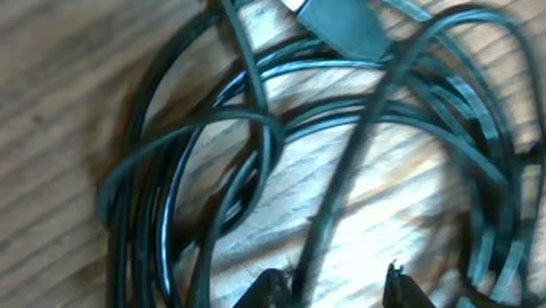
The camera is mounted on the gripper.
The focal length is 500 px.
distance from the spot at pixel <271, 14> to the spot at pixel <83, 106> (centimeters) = 5.9
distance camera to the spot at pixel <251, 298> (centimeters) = 8.2
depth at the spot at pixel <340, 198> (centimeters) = 16.5
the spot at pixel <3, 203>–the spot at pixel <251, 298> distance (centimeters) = 9.8
